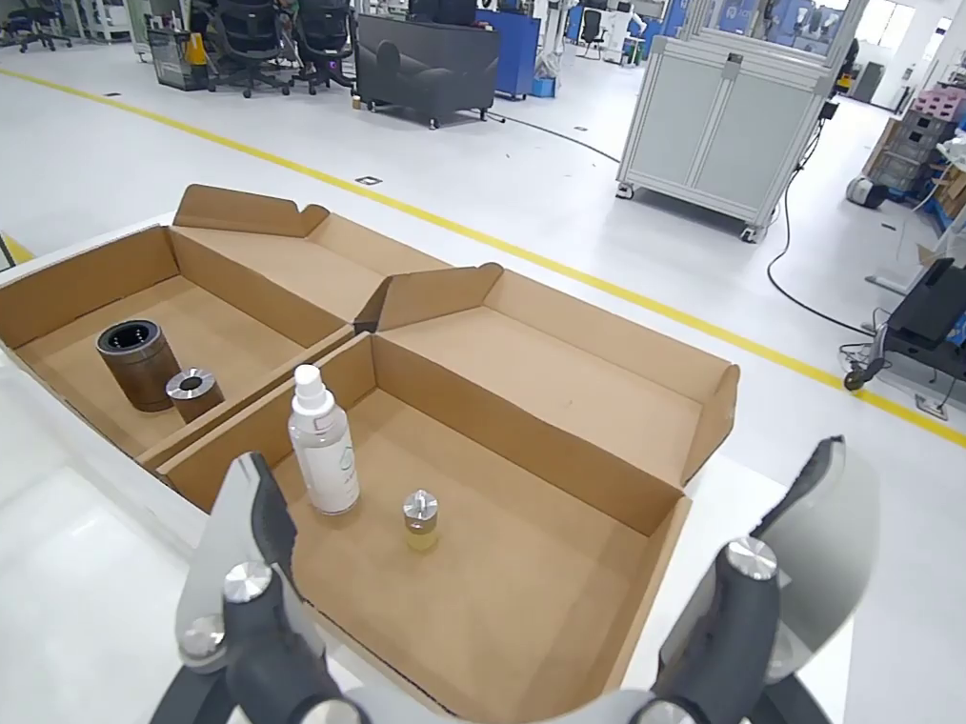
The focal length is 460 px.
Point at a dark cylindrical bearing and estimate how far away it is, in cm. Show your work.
Position in the image: (132, 366)
Opposite edges: (120, 323), (168, 408)
Span in pixels = sqrt((168 - 120)**2 + (408 - 323)**2) = 98 px
Real span ~ 8.5 cm
Distance = focal length * real span / span in pixels = 460 * 8.5 / 98 = 39.9 cm
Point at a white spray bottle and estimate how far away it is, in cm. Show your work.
Position in the image: (324, 448)
Opposite edges: (293, 446), (350, 432)
Span in pixels = sqrt((350 - 293)**2 + (446 - 432)**2) = 59 px
Real span ~ 4.0 cm
Distance = focal length * real span / span in pixels = 460 * 4.0 / 59 = 31.2 cm
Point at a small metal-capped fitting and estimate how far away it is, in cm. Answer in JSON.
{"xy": [419, 516], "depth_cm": 33.7}
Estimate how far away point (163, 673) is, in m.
0.283
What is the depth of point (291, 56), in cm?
331.1
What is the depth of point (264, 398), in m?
0.365
